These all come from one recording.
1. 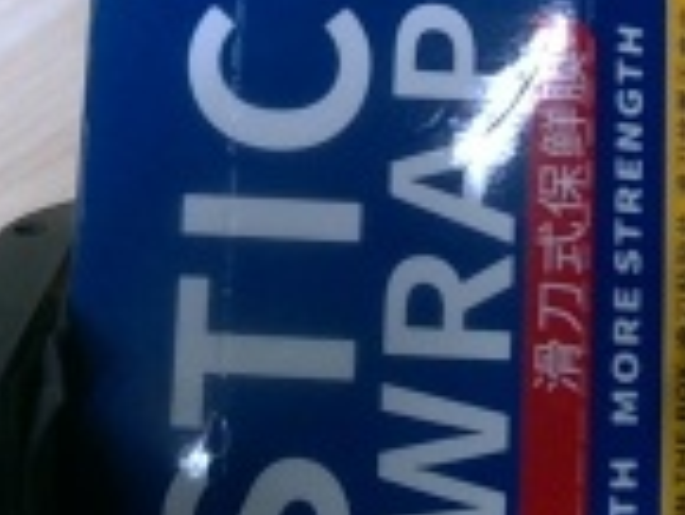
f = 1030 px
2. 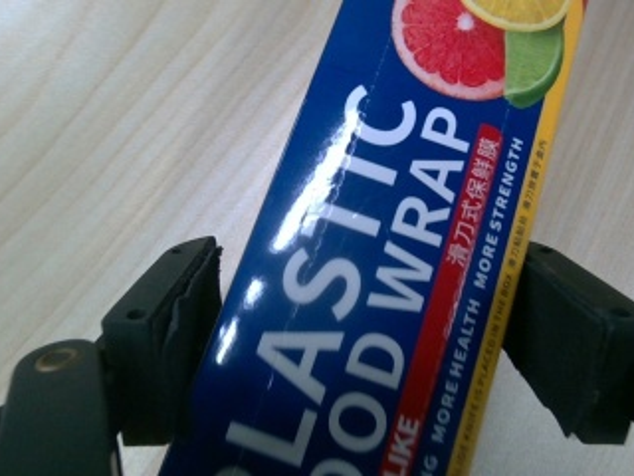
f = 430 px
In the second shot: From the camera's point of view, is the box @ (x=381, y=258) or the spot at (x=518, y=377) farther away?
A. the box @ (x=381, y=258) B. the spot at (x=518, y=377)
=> B.
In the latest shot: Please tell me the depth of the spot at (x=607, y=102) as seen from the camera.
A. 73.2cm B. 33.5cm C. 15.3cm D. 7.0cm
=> C.
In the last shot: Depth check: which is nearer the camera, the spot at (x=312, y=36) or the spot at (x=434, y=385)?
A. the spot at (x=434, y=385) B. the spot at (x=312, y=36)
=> A.
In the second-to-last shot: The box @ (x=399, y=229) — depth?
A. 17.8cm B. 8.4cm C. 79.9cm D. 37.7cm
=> B.
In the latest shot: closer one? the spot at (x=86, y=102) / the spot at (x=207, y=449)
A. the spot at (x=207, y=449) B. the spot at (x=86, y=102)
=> A.
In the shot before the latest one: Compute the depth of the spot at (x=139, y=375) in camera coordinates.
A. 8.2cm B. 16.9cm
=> A.
